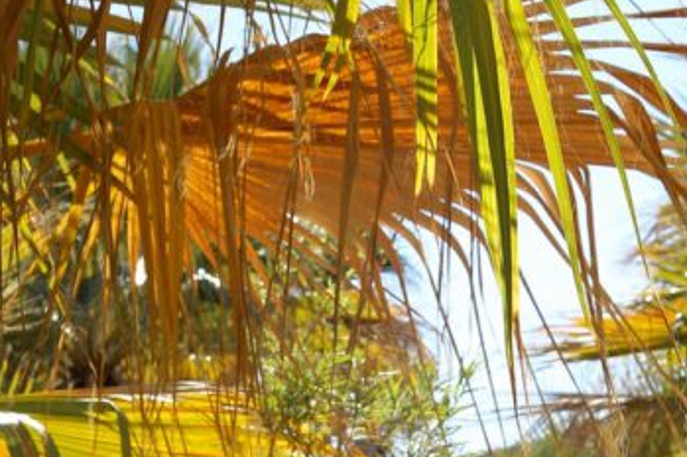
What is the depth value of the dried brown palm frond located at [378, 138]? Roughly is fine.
Approximately 4.9 m.
